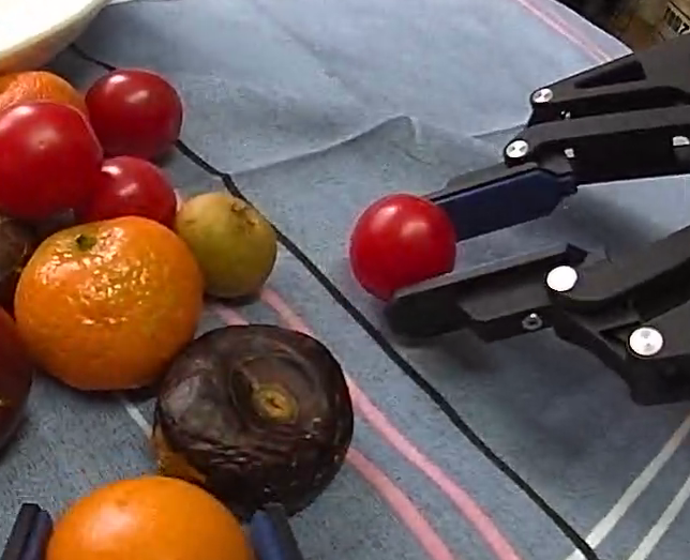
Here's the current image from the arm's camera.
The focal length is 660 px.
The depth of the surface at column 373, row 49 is 31.7 cm.
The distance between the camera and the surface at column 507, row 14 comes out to 40.8 cm.
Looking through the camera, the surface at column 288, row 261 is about 19.6 cm away.
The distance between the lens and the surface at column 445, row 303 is 17.1 cm.
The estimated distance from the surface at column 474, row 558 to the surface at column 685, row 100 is 14.8 cm.
